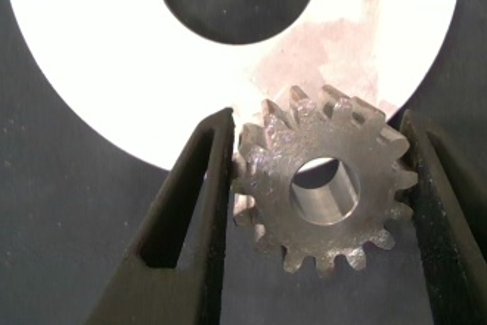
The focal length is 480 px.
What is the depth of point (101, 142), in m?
0.16
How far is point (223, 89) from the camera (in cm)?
15.6
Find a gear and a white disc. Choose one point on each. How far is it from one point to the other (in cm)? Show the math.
Gear: at (316, 222), depth ≈ 11.1 cm
White disc: at (139, 74), depth ≈ 15.4 cm
Offset in the image plane ≈ 6.7 cm
Depth offset = 15.4 − 11.1 = 4.3 cm
Straight-line distance = √(offset in the image plane² + depth offset²) = √(6.7² + 4.3²) = 8.0 cm
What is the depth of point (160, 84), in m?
0.15
